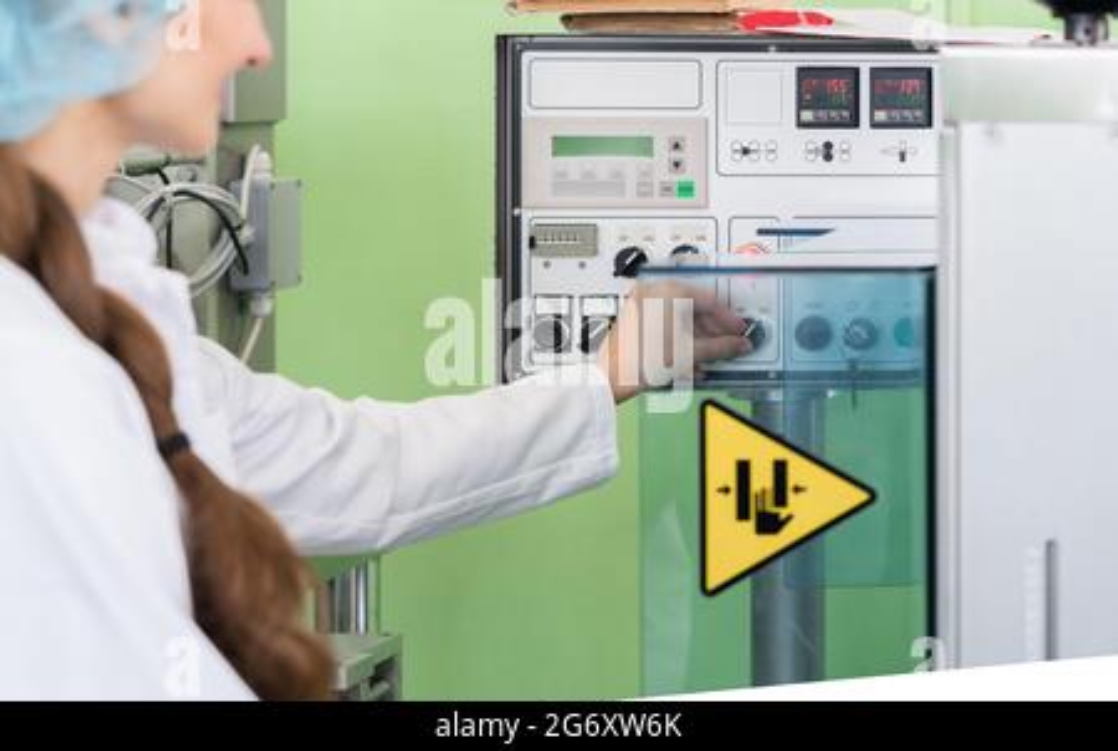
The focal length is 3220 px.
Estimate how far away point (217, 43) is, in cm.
228.8
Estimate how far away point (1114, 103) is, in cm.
224.1
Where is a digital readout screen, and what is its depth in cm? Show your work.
Location: (604, 147)
Edge pixels: (552, 147), (654, 147)
Apparent span = 654 - 552 = 102 px
True span ≈ 11.7 cm
Depth = focal length · true span / apparent span = 3220 · 11.7 / 102 = 369.4 cm
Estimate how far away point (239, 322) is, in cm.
317.7
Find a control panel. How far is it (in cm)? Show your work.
Location: (719, 192)
Edge pixels: (500, 172), (932, 212)
Apparent span = √((932 - 500)² + (212 - 172)²) = 434 px
True span ≈ 49.8 cm
Depth = focal length · true span / apparent span = 3220 · 49.8 / 434 = 369.5 cm
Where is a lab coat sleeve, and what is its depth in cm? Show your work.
Location: (413, 451)
Edge pixels: (234, 456), (617, 451)
Apparent span = √((617 - 234)² + (456 - 451)²) = 383 px
True span ≈ 32.2 cm
Depth = focal length · true span / apparent span = 3220 · 32.2 / 383 = 270.7 cm
